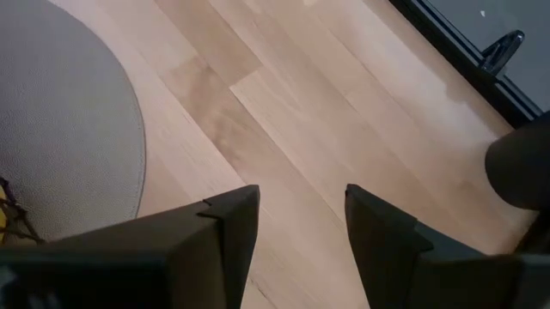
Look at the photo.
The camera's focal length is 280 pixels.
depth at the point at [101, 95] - 26 cm.
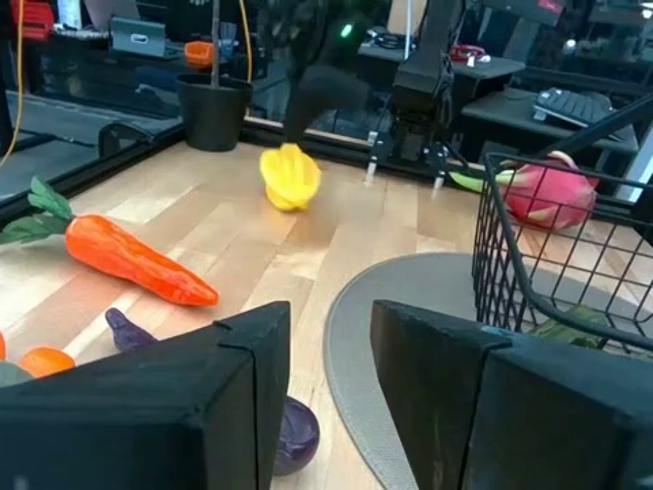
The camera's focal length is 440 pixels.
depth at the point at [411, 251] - 51 cm.
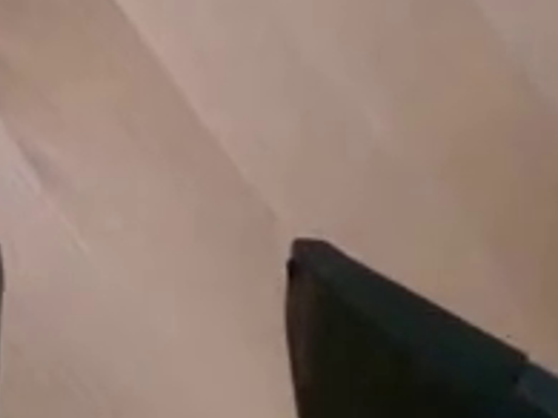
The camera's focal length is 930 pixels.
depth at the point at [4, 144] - 24 cm.
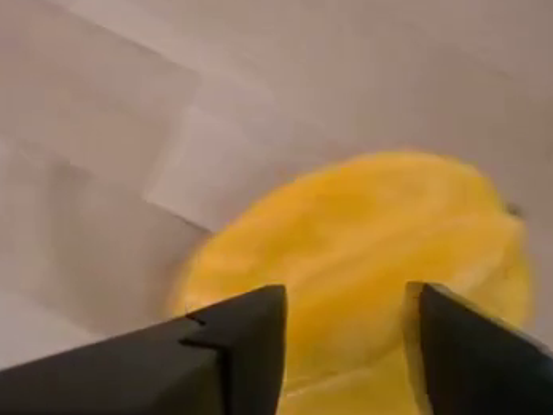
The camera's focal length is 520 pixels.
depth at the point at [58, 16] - 17 cm.
